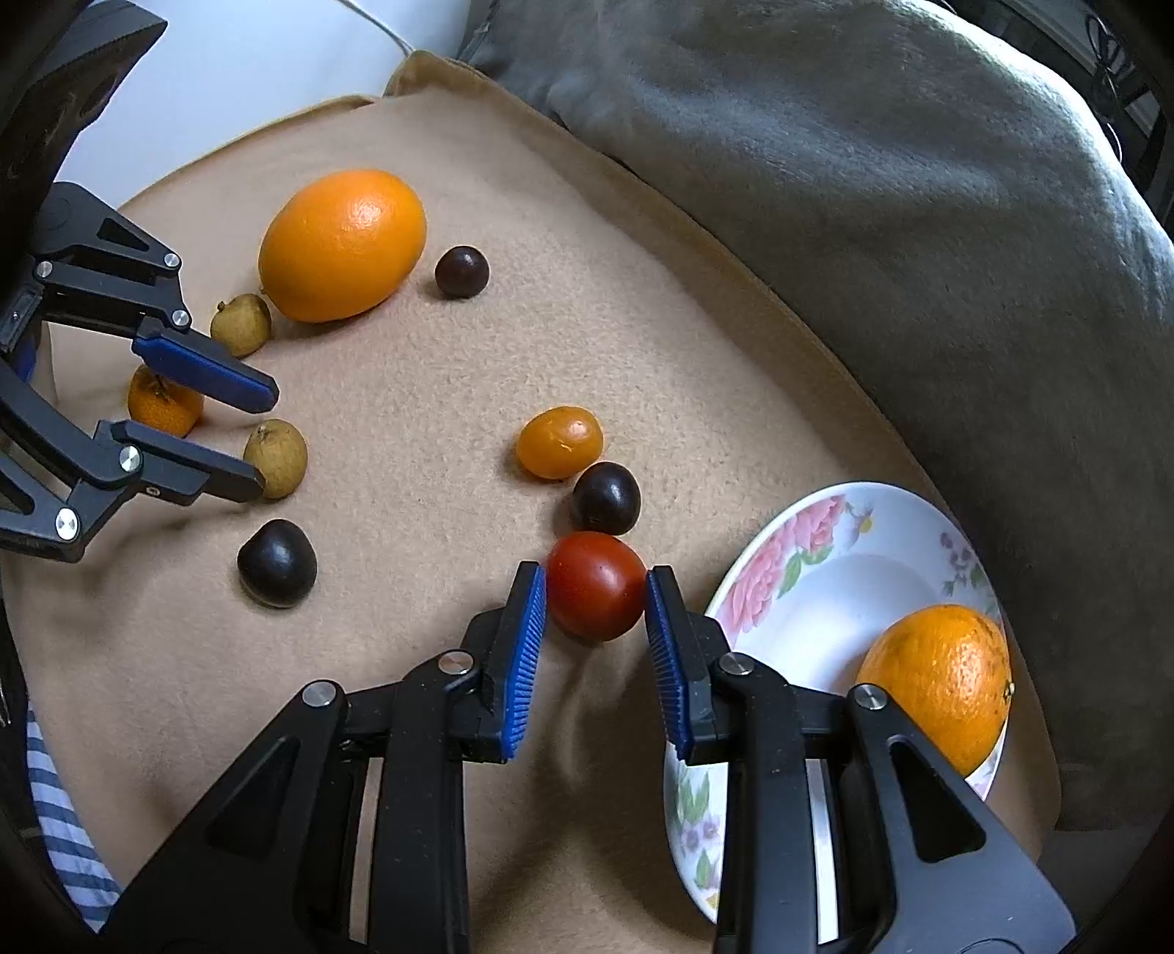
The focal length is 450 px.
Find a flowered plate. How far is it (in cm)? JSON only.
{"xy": [808, 528], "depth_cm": 13.7}
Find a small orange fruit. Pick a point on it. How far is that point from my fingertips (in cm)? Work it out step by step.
Where the fingertips would meet: at (593, 589), depth ~ 12.9 cm
Small orange fruit: at (560, 442), depth ~ 14.4 cm
Forward = object depth - fingertip depth = 14.4 - 12.9 = 1.5 cm
Right of the fingertips ~ -1.0 cm
Down from the fingertips ~ -4.3 cm
Straight-line distance = sqrt(forward**2 + right**2 + down**2) = sqrt(1.5**2 + (-1.0)**2 + (-4.3)**2) = 4.7 cm
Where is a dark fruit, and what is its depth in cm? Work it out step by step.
Location: (606, 497)
Opposite edges: (572, 492), (641, 504)
Apparent size = sqrt((641 - 572)**2 + (504 - 492)**2) = 70 px
True size ~ 2.2 cm
Distance = focal length * true size / apparent size = 450 * 2.2 / 70 = 14.1 cm
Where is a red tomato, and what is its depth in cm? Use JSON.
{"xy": [596, 585], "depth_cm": 11.7}
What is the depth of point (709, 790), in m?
0.102
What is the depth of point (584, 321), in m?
0.189
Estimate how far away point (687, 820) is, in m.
0.092
